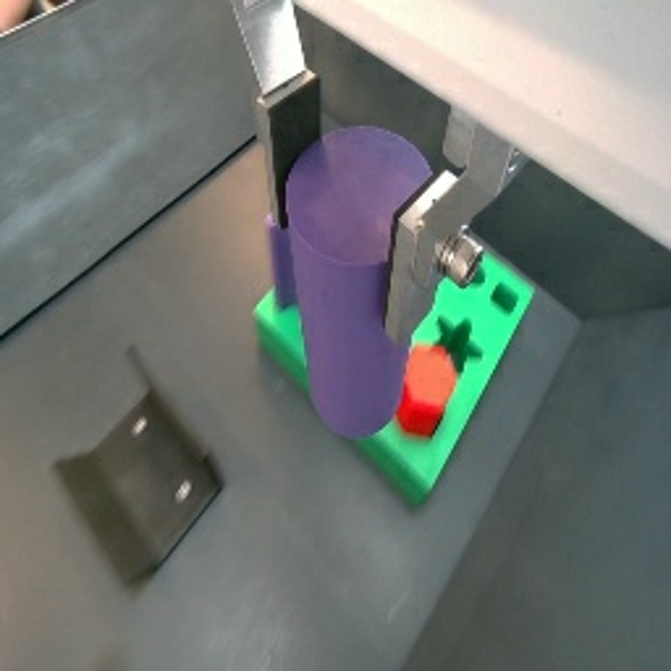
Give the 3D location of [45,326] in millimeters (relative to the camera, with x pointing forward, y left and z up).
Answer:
(490, 341, 8)

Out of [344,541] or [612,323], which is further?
[612,323]

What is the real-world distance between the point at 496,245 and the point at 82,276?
548 millimetres

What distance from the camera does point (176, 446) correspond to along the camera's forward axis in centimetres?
42.6

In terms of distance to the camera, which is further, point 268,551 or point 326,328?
point 268,551

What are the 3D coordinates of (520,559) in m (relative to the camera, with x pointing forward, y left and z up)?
(0.356, -0.169, -0.148)

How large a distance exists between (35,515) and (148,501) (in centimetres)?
11.3

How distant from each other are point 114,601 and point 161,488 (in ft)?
0.271

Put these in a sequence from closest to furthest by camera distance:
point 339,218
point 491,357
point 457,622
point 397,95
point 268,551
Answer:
point 339,218 → point 457,622 → point 268,551 → point 491,357 → point 397,95

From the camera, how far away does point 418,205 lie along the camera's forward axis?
4.37 inches

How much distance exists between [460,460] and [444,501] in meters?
0.040

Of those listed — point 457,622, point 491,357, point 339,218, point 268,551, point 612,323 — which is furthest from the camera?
point 612,323

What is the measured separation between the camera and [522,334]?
1.668ft

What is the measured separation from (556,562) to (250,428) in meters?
0.303

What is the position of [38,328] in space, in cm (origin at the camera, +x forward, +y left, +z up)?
(48.8, 34.9, 0.6)

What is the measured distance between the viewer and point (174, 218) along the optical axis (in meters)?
0.568

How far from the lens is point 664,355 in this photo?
0.405 m

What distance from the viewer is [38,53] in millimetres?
489

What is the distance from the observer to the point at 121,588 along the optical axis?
0.378 metres

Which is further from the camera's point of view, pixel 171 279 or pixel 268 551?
pixel 171 279

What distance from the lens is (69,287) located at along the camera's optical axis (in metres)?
0.515

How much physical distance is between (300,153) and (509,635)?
32.2 cm

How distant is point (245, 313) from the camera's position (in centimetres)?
50.8
